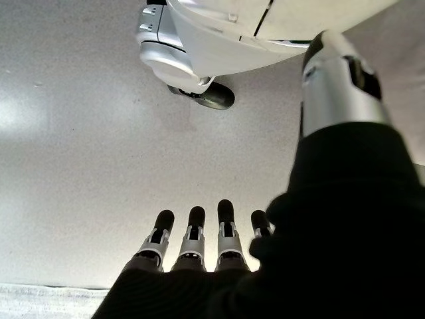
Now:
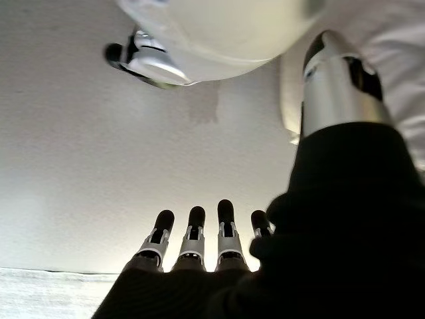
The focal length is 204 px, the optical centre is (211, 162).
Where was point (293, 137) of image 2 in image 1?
hidden
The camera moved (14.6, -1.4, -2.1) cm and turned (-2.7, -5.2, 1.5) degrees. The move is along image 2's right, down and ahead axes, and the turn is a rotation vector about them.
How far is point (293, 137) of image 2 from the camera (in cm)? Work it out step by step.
In image 1: hidden, so can't triangulate
Estimated depth: about 61.7 cm
